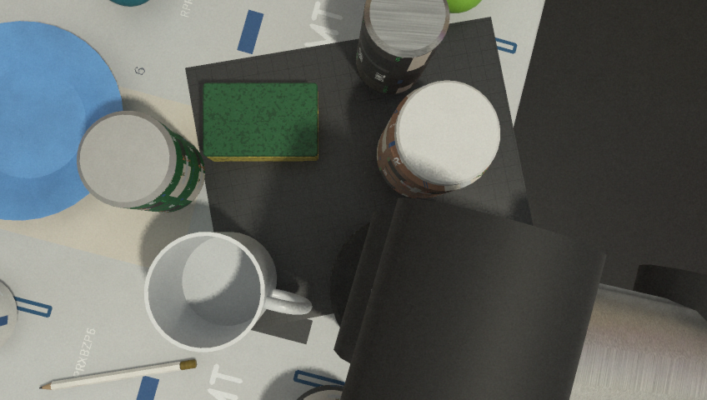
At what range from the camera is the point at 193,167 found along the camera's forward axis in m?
0.482

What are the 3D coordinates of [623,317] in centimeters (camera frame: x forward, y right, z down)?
(28.2, 13.5, 5.9)

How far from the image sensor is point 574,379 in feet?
0.845

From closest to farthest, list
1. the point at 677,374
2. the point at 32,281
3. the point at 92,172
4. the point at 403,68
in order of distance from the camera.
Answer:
the point at 677,374 → the point at 92,172 → the point at 403,68 → the point at 32,281

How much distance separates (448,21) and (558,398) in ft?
0.955

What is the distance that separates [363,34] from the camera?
44.9 cm

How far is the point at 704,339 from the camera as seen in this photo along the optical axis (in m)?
0.307

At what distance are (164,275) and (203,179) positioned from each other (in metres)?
0.104

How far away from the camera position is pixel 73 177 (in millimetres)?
515

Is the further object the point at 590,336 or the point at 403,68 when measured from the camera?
the point at 403,68

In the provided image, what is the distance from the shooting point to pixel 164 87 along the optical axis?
1.755 ft

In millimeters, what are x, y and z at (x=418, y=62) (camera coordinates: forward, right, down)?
(445, 51, -109)

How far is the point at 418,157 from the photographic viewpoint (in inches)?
16.14

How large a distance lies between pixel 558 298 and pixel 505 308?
24mm

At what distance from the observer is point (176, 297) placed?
493 millimetres

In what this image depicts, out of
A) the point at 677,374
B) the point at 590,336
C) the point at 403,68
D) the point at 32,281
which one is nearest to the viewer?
the point at 590,336

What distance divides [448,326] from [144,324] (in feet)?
1.233

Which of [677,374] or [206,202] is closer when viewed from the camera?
[677,374]

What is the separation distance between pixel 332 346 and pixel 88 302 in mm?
229

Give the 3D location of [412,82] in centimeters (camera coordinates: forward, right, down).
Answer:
(51.5, 5.4, -10.8)

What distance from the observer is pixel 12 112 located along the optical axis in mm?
523

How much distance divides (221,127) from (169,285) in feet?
0.470
